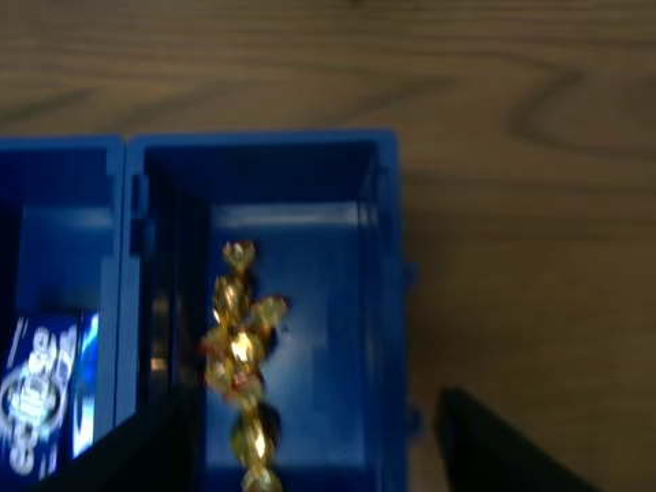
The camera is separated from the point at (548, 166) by 25.0 centimeters.
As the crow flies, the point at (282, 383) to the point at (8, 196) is 16.3 centimeters.
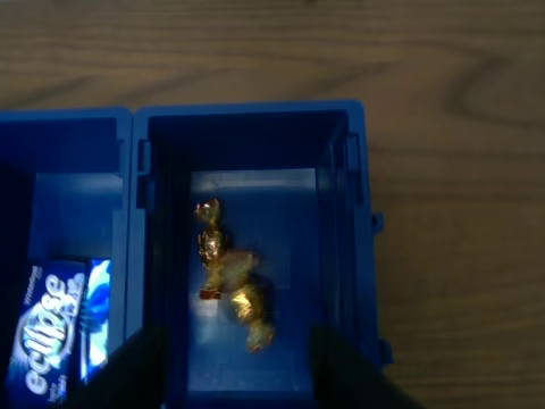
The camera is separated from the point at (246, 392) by 21.3 centimeters.
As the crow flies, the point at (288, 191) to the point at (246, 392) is 12.2 centimeters.
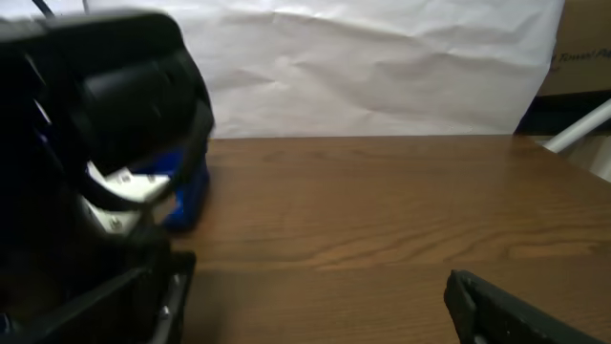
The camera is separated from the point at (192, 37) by 48.7 centimeters.
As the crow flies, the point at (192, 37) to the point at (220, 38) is 4.3 centimeters.
